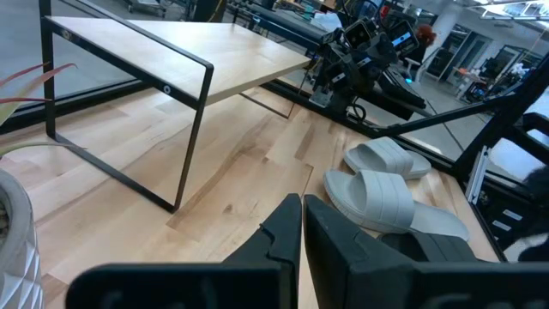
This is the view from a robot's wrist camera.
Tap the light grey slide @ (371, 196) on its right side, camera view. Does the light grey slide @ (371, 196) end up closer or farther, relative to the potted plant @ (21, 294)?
closer
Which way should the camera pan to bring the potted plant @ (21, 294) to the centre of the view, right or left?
left
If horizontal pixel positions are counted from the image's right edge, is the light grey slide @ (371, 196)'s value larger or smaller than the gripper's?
smaller
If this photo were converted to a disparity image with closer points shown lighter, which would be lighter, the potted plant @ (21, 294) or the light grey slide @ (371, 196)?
the potted plant
